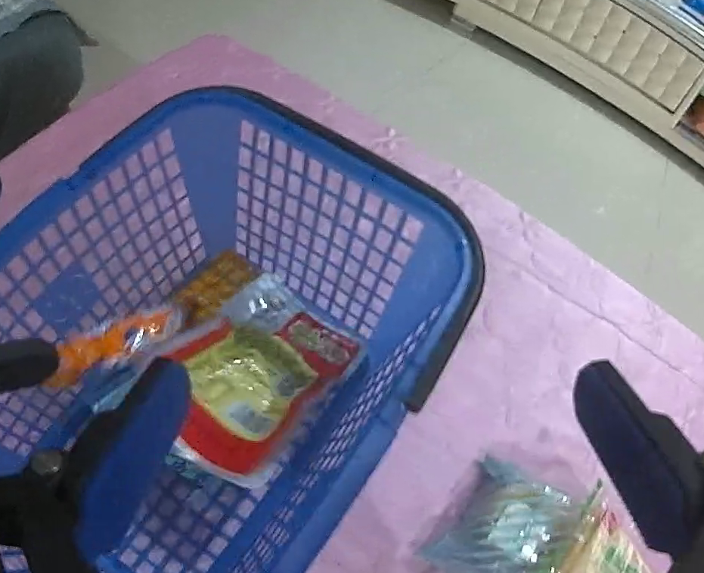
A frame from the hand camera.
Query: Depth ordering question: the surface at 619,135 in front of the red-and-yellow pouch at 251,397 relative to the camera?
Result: no
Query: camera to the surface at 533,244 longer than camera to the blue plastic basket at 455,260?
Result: yes
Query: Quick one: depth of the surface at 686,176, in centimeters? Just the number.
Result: 111.2
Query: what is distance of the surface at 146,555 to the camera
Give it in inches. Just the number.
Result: 8.1
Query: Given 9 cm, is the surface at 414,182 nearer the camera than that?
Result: no
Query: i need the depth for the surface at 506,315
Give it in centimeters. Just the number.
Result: 31.6
